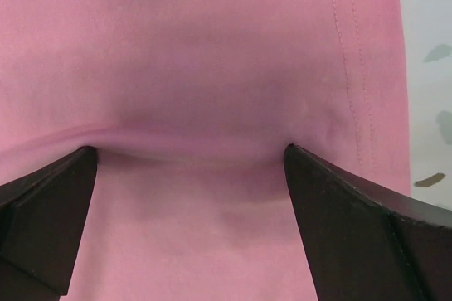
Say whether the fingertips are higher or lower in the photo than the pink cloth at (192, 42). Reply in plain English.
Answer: In the photo, the fingertips appear lower than the pink cloth at (192, 42).
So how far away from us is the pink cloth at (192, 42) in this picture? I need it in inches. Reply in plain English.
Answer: Close to 5.2 inches.
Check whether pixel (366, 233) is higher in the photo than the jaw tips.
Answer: No.
